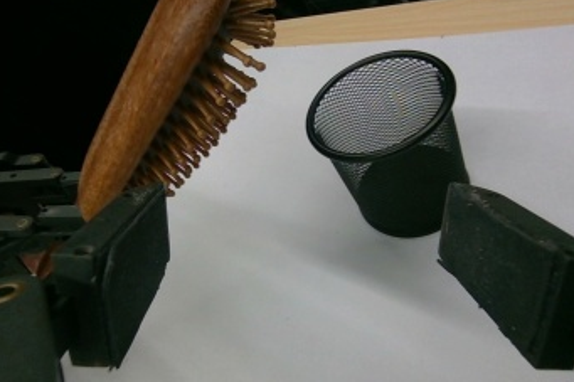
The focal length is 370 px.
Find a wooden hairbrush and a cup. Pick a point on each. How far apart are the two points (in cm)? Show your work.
Wooden hairbrush: at (179, 93), depth ≈ 15.3 cm
Cup: at (381, 123), depth ≈ 28.4 cm
Difference in the image plane ≈ 12.4 cm
Depth difference = 28.4 - 15.3 = 13.1 cm
Distance = √(difference in the image plane² + depth difference²) = √(12.4² + 13.1²) = 18.0 cm
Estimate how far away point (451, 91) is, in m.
0.20
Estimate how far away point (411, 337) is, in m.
0.22
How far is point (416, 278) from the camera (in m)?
0.24
